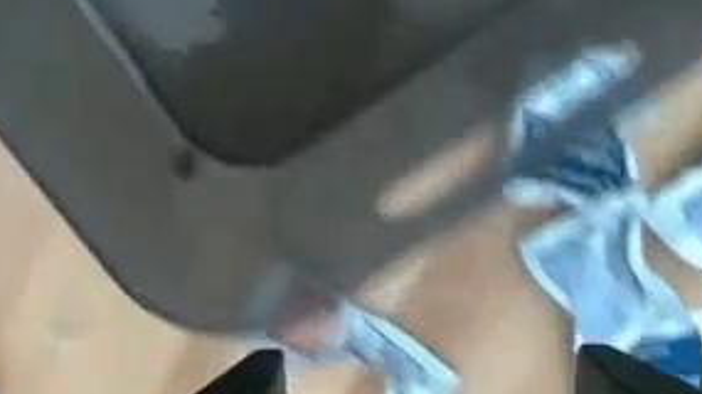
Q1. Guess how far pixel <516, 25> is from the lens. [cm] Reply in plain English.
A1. Close to 20.5 cm.

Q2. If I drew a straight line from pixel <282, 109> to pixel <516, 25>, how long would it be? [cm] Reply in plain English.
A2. 6.3 cm

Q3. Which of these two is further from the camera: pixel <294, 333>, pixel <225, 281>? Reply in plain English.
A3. Pixel <294, 333> is further away.

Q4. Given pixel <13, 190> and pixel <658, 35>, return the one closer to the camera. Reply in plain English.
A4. Pixel <658, 35> is nearer the lens.

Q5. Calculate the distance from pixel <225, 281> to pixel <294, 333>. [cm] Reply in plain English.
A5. Close to 8.2 cm.

